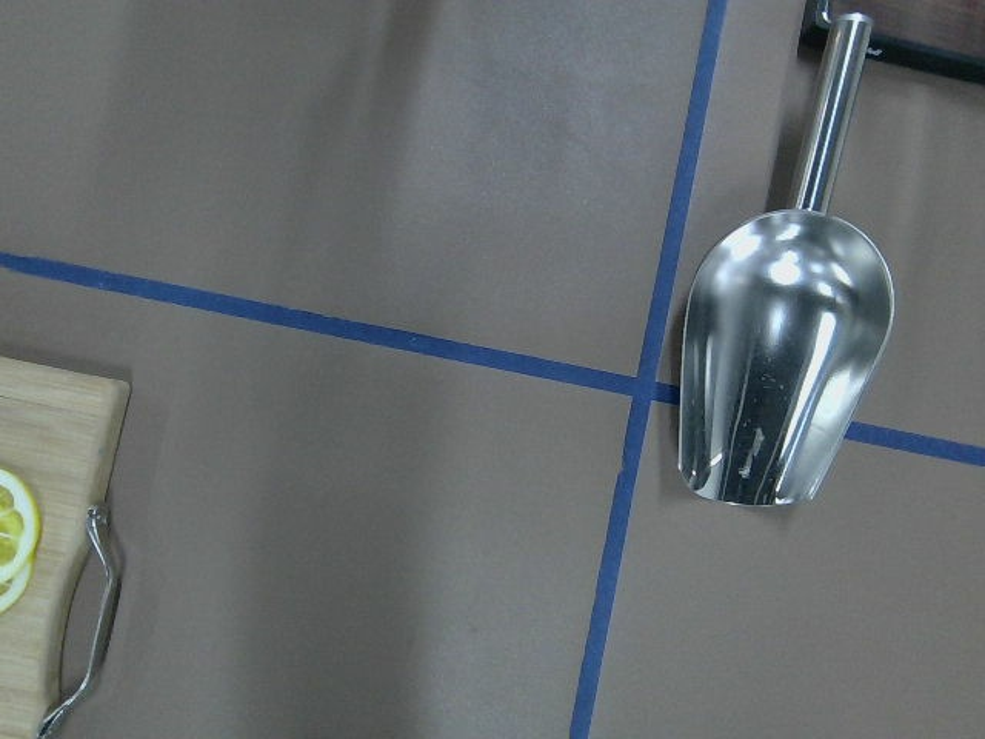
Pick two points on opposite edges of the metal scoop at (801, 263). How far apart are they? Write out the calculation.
Actual size ≈ 8.2 cm
Endpoints: (733, 232), (892, 305)
Size in the image = √((892 - 733)² + (305 - 232)²) = 175 px
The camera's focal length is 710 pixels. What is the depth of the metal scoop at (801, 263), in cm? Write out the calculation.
Distance from the camera = focal length × actual size / size in the image = 710 × 8.2 / 175 = 33.3 cm
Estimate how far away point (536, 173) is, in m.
0.379
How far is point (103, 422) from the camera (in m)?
0.352
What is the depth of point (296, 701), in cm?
36.1
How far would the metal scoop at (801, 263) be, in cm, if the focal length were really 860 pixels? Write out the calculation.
Distance from the camera = focal length × actual size / size in the image = 860 × 8.2 / 175 = 40.3 cm
